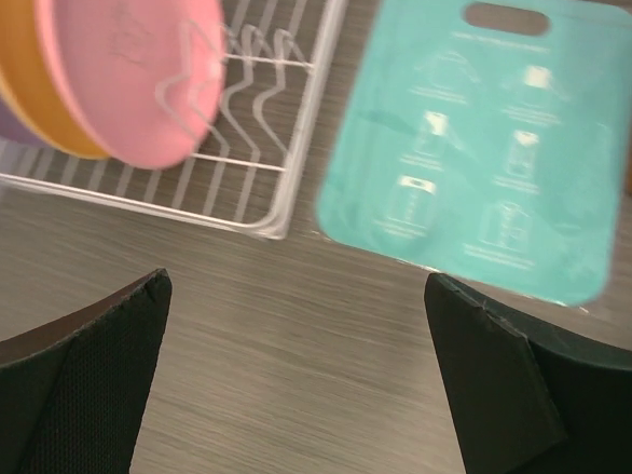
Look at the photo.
In this photo, of the teal cutting board at pixel (483, 133) and point (612, 339), the one closer to the camera is point (612, 339).
The range from the camera to point (553, 134) is 15.0 inches.
The distance from the camera to point (544, 344) is 3.3 inches.
The z-distance from the camera to point (569, 161) is 14.7 inches.
Weighing point (15, 91) against point (623, 244) for camera distance, the nearer is point (15, 91).
The teal cutting board at pixel (483, 133) and point (553, 134) are 2.4 inches apart.
The camera's distance to point (210, 314) comes out to 14.7 inches.
